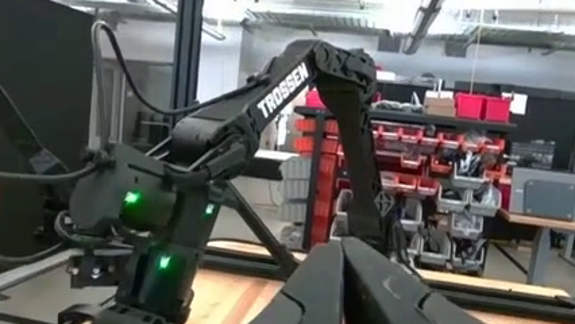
please estimate depth for the point at (51,26)
(1) 20.7 feet
(2) 9.6 feet
2

How far back from the lens is the point at (181,70)?
(1) 2.4 feet
(2) 1.5 feet
1

Length of the straight line joining the point at (464,120) and the point at (440,61)?
(1) 9.2 feet
(2) 18.3 feet
1

Taking depth into account, what's the distance between the point at (535,12) and the point at (551,124)?
(1) 3.7 feet
(2) 14.1 feet
(3) 9.1 feet
(4) 5.8 feet
1

